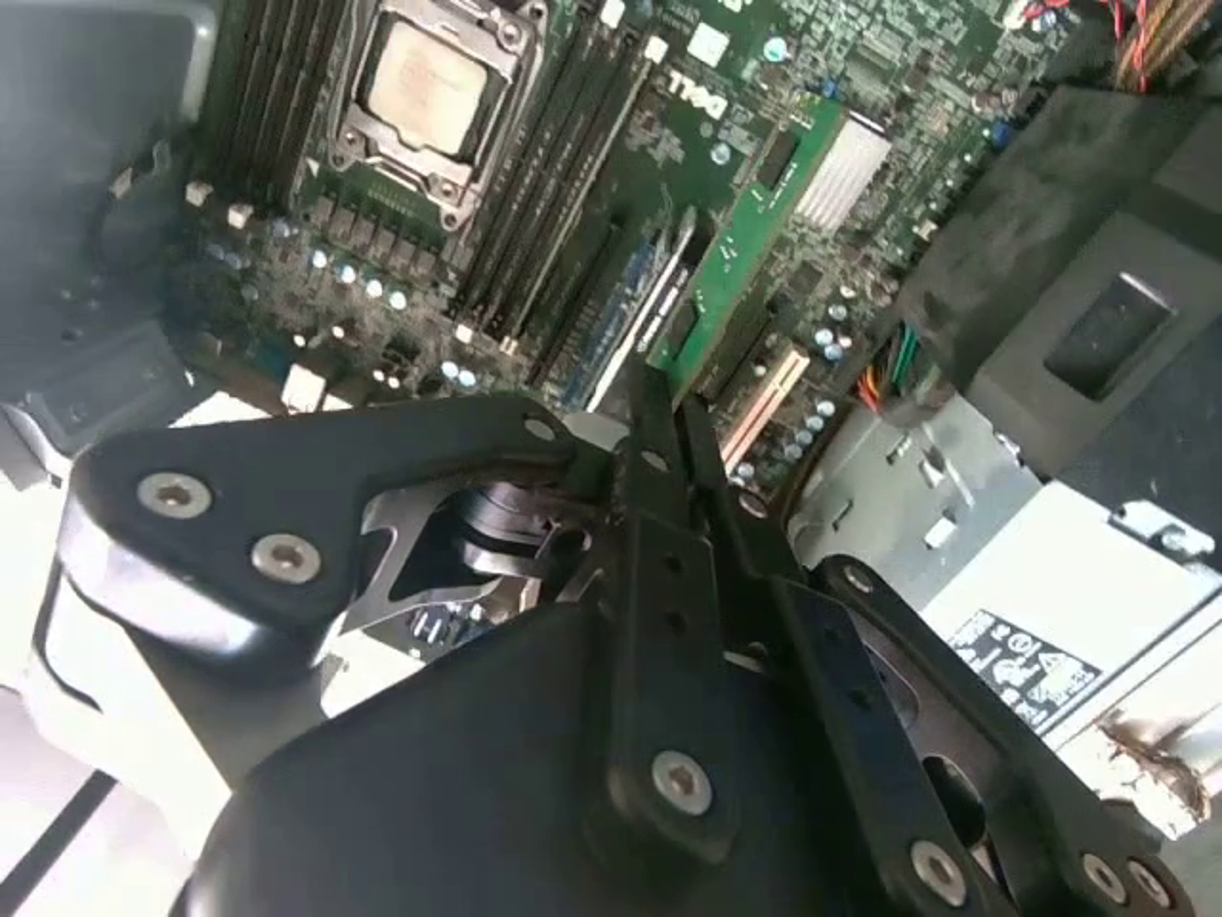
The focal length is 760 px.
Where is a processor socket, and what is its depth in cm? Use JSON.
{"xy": [443, 77], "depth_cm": 31.2}
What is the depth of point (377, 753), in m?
0.063
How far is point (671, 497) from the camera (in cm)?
11.8
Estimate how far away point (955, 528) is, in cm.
25.1
